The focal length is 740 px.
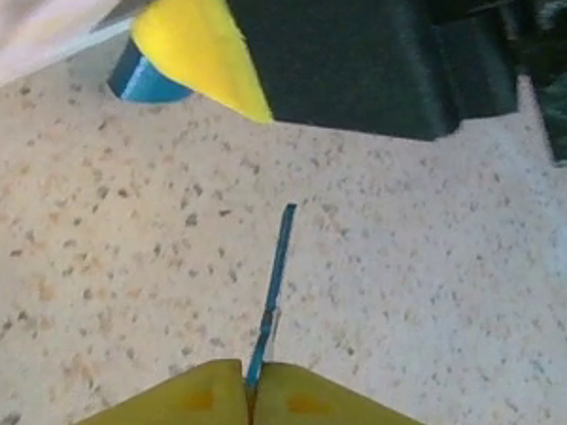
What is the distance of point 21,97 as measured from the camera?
177 mm

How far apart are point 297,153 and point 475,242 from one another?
87mm

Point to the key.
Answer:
[274,280]

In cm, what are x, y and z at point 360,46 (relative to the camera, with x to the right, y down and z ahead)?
(1.4, -3.0, 13.1)

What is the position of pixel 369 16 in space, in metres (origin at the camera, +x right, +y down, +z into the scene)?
(0.015, -0.035, 0.128)

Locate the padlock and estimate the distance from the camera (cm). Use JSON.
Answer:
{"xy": [140, 78], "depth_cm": 18.4}

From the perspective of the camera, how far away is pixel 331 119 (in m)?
0.142

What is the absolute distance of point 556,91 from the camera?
0.367 feet

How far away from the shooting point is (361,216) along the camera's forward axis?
0.244 m

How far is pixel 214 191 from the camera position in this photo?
0.207 metres

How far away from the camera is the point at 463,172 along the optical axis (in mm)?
296

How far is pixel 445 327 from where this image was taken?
0.251 m

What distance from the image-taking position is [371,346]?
0.225m

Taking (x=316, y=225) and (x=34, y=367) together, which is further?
(x=316, y=225)

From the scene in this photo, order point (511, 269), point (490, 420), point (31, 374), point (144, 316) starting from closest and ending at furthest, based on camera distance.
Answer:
1. point (31, 374)
2. point (144, 316)
3. point (490, 420)
4. point (511, 269)

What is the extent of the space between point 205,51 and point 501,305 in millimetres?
174

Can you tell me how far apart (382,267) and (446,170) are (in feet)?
0.216

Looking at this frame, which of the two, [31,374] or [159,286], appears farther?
[159,286]

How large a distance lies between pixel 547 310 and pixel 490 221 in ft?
0.132
